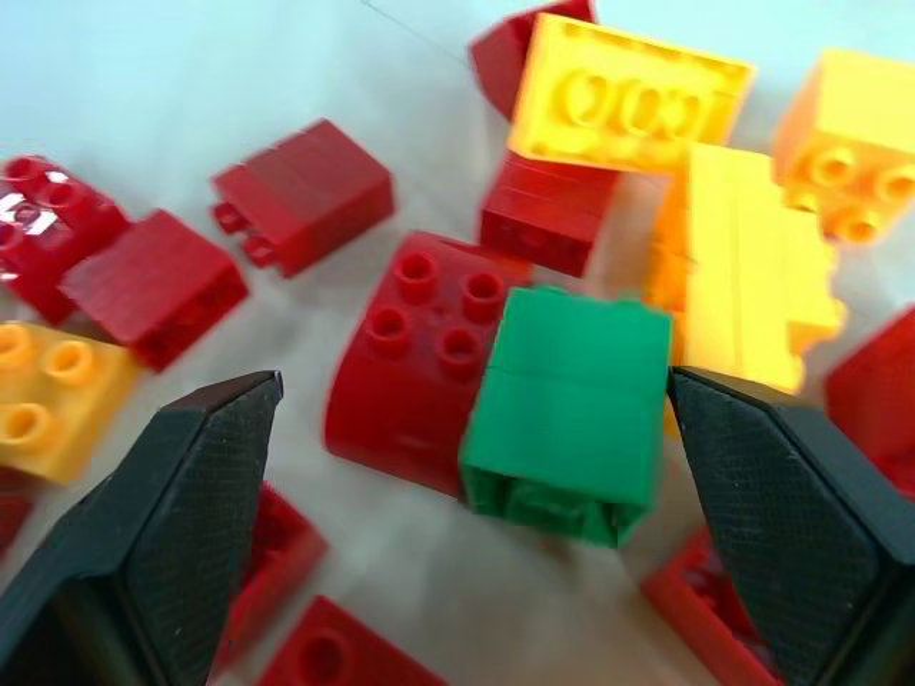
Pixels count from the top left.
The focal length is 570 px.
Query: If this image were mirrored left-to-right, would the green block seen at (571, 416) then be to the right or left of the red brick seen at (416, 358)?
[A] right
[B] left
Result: B
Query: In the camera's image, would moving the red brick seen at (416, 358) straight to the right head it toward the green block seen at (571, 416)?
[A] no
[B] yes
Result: B
